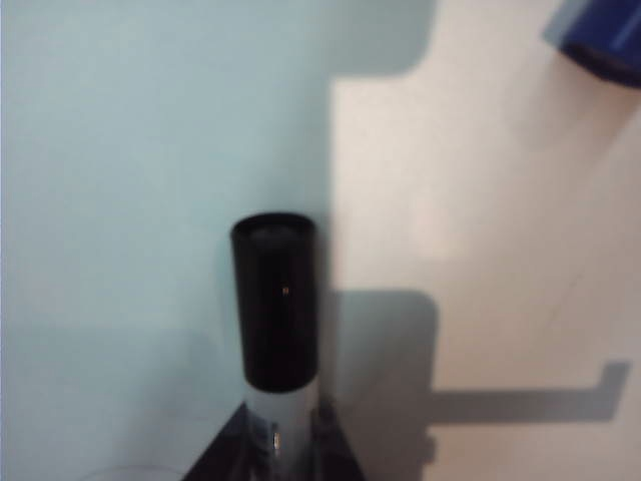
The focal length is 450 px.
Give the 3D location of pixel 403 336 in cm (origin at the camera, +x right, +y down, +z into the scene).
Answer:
(1.5, 2.0, 9.5)

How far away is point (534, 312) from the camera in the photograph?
0.093 meters

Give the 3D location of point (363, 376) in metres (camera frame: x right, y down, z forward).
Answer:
(0.007, 0.029, 0.098)

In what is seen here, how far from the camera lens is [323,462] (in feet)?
0.262

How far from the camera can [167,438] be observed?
0.104 meters

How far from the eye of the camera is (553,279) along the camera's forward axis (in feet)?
0.296

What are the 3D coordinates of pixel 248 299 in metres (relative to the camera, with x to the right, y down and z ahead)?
(-0.014, 0.010, 0.078)

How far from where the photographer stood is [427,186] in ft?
0.270

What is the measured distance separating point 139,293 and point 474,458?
0.278ft

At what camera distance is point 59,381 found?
9.7 cm

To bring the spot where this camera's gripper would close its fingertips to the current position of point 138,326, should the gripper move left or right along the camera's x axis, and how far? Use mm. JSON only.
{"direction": "left", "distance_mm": 29}

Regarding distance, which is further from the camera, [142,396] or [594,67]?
[142,396]

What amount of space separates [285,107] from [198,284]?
3.8 cm

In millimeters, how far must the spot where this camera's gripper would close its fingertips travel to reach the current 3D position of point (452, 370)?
37

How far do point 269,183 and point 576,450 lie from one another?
0.095 metres

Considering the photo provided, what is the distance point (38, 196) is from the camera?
0.268ft

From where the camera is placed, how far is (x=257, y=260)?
0.242 feet

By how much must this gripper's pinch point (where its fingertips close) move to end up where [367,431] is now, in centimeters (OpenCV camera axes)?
(1.8, 0.5, 0.9)

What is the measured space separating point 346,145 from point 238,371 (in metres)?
0.053

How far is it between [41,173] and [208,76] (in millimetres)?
35

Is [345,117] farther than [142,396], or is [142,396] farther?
[142,396]

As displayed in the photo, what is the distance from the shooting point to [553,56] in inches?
2.92

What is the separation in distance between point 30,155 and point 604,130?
9.9 centimetres

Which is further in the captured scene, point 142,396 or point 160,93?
point 142,396
